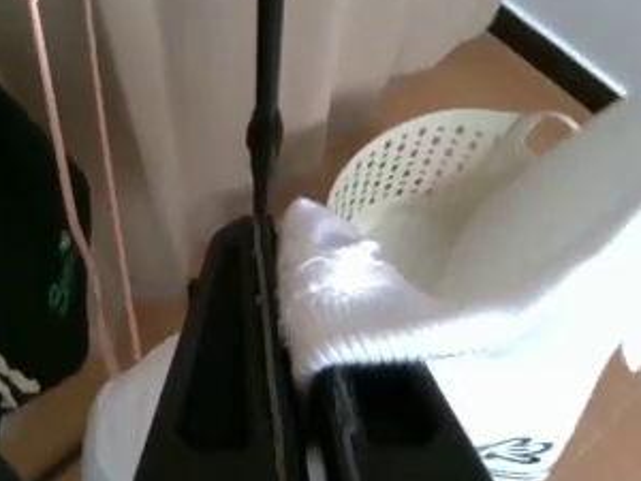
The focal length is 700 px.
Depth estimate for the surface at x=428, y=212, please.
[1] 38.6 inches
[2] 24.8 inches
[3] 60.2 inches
3
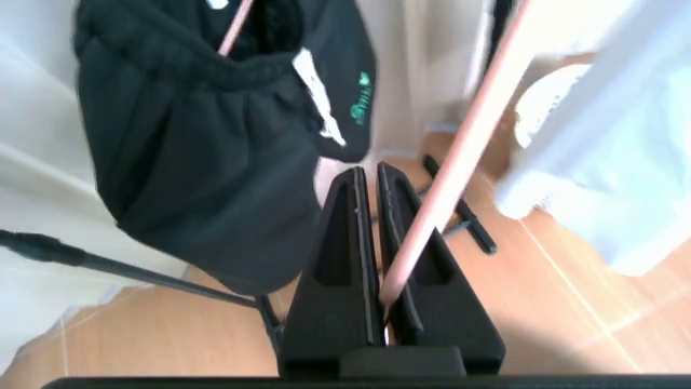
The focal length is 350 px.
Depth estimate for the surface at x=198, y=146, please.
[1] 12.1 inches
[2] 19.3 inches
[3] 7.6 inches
1
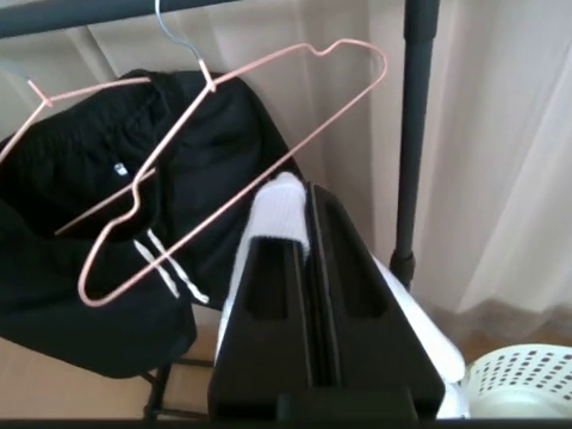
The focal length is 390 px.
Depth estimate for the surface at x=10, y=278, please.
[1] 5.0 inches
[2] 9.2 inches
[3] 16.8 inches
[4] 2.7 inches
3
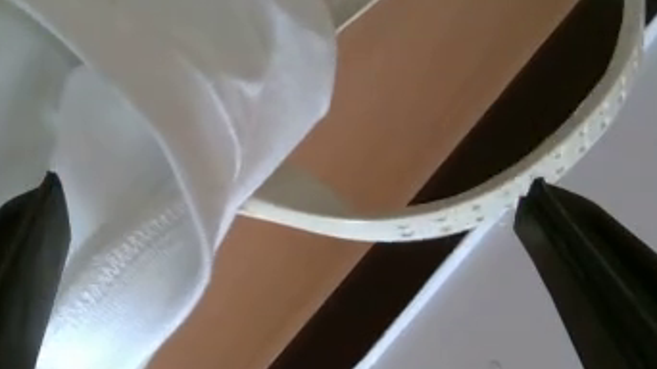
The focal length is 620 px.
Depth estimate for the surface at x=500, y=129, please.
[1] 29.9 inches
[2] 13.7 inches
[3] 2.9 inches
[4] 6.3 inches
1
